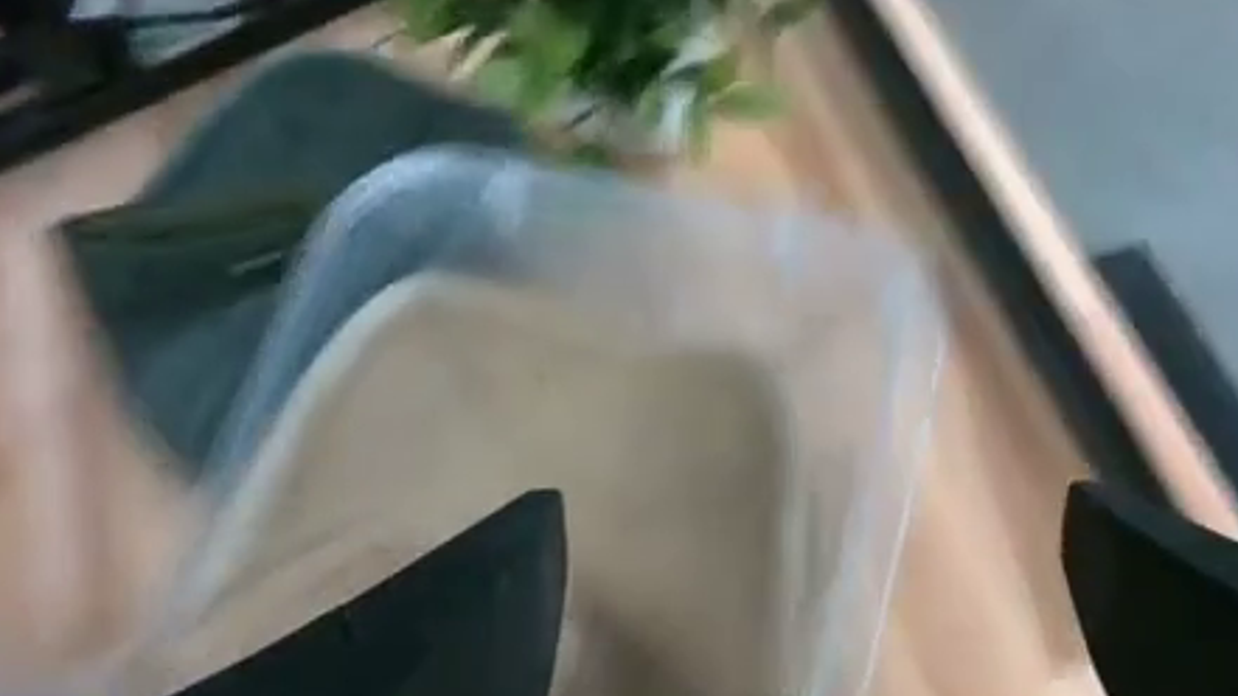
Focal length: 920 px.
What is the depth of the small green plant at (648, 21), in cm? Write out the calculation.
Actual span ≈ 15.3 cm
Opposite edges: (402, 21), (798, 21)
Span in the image = 798 - 402 = 396 px
Depth = focal length × actual span / span in the image = 920 × 15.3 / 396 = 35.5 cm
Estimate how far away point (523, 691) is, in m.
0.090
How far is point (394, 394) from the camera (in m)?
0.298
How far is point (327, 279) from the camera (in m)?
0.289
